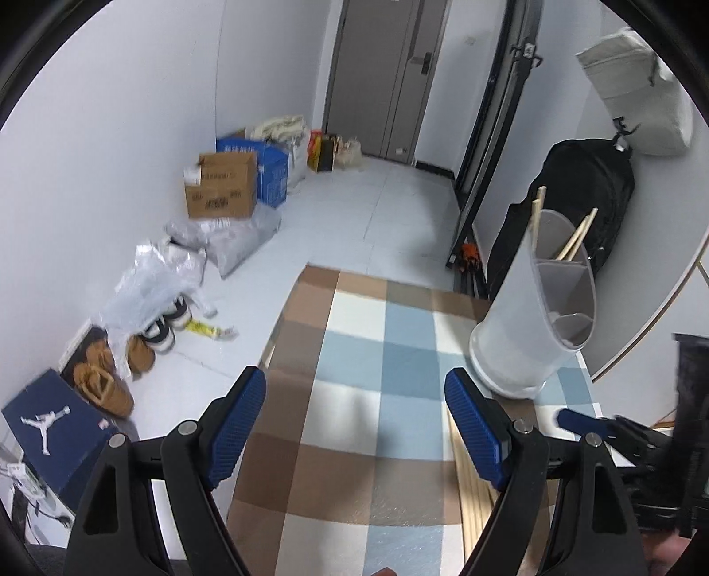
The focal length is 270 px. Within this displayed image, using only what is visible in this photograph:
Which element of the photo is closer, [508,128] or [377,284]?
[377,284]

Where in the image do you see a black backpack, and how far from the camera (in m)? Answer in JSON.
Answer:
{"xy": [576, 199], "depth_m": 0.338}

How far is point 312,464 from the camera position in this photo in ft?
0.625

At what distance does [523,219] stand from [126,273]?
1.131 meters

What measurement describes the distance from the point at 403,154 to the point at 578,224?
7.205 ft

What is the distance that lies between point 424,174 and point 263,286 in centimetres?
187.0

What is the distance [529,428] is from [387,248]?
1.156 meters

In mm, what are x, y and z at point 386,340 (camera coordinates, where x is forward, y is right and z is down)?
(296, 36, 42)

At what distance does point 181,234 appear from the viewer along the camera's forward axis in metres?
0.863

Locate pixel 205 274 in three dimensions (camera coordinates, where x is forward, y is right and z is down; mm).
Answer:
(897, -548, -104)

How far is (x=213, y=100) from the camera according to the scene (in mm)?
805

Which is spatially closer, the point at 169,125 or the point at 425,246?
the point at 169,125

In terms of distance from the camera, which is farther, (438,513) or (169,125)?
(169,125)

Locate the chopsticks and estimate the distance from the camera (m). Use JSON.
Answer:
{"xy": [472, 483], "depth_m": 0.190}

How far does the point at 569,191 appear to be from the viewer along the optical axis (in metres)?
0.356

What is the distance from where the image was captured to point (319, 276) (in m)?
0.349

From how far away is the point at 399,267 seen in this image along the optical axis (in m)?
1.107

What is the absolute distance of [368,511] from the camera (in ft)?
0.550

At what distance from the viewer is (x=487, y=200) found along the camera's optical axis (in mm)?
1205
